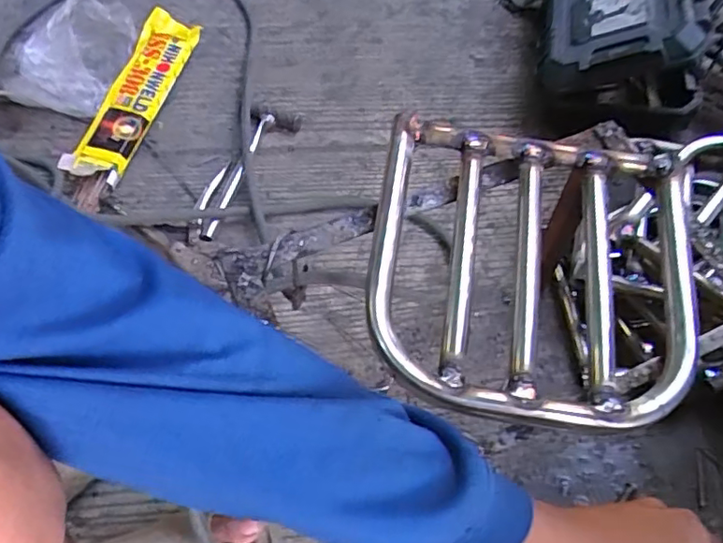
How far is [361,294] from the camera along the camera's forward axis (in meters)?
0.761

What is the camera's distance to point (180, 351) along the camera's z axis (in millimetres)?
243

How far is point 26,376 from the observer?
21.0 centimetres

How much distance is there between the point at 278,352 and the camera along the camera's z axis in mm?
268

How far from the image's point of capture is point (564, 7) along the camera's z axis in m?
0.930

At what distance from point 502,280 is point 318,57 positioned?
524 mm

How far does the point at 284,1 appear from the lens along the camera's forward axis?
1.045m

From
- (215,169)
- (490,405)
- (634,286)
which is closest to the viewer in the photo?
(490,405)

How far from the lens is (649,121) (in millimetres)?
873

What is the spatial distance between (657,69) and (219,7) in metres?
0.743

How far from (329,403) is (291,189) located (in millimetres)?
624

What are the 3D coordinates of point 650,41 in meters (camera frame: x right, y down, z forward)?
(0.392, -0.311, 0.792)

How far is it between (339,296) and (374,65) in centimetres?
46.8

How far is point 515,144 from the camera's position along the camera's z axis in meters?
0.493

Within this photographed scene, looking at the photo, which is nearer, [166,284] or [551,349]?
[166,284]

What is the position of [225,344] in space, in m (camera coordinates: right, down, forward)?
(-0.058, 0.031, 0.252)

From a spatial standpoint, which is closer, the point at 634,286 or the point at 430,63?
the point at 634,286

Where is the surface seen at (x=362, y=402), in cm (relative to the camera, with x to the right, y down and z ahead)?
(0.0, 6.2, 28.0)

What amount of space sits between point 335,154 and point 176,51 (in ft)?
1.016

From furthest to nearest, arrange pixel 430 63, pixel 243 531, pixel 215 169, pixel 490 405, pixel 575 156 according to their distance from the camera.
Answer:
pixel 430 63 → pixel 215 169 → pixel 243 531 → pixel 575 156 → pixel 490 405

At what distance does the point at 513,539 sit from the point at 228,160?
27.37 inches

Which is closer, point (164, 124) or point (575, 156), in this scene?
point (575, 156)

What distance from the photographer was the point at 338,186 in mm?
860
